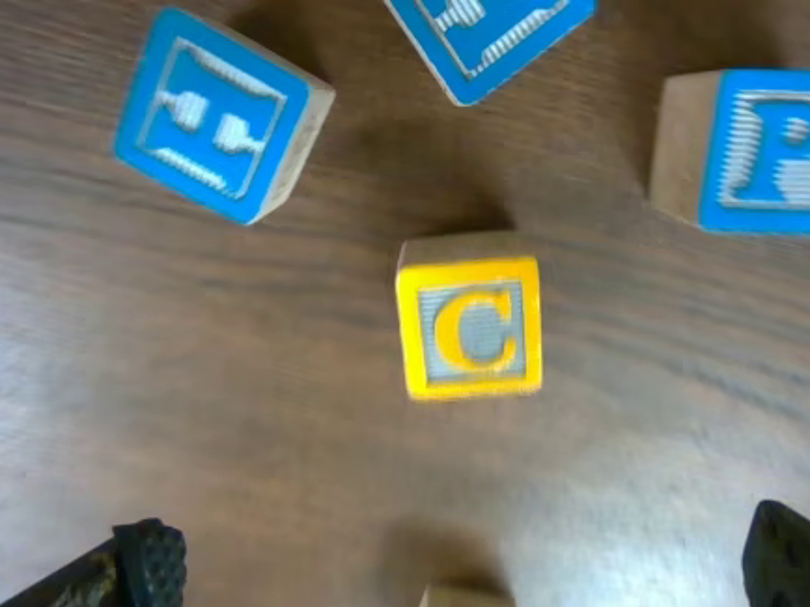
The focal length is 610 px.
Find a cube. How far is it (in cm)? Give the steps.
Location: (226, 109)
Opposite edges: (180, 193), (255, 42)
Apparent size = √((255 - 180)² + (193 - 42)²) = 169 px
Actual size ≈ 3.2 cm
Distance = focal length · actual size / apparent size = 610 · 3.2 / 169 = 11.6 cm
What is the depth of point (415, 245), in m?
0.15
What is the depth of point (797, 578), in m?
0.08
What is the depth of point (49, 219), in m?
0.15
